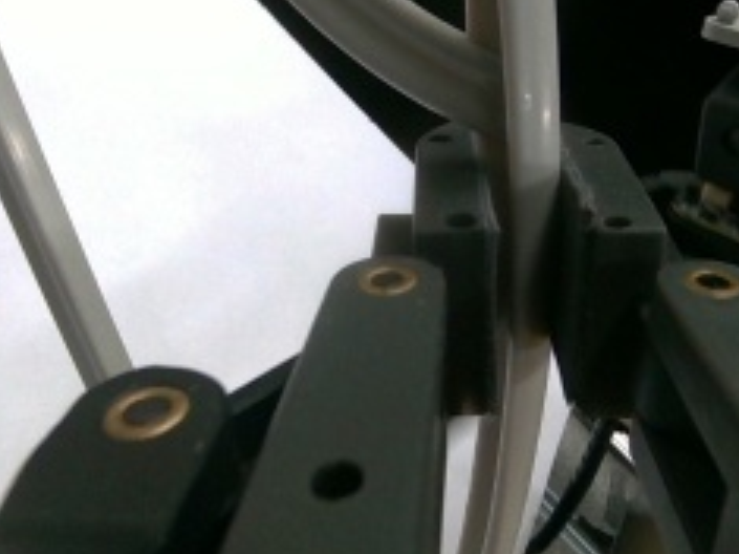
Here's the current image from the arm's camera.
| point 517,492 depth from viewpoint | 4.4 inches |
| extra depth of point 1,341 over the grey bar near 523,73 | 6.6 inches |
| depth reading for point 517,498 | 4.5 inches |
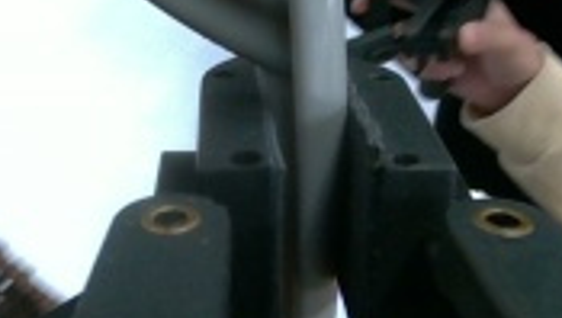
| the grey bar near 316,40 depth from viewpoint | 3.8 inches |
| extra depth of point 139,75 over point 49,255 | 5.0 inches |
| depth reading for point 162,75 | 19.5 inches |
